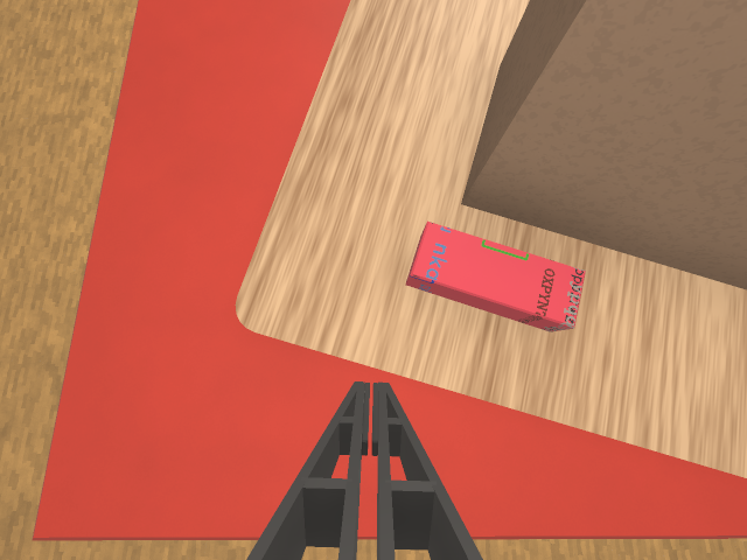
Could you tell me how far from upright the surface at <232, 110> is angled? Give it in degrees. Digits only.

90

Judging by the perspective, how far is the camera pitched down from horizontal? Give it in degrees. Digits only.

77

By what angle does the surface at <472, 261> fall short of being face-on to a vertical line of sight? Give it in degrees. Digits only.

0

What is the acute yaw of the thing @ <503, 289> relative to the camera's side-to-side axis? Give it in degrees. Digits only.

18

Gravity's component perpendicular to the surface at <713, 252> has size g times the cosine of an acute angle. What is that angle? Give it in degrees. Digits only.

90

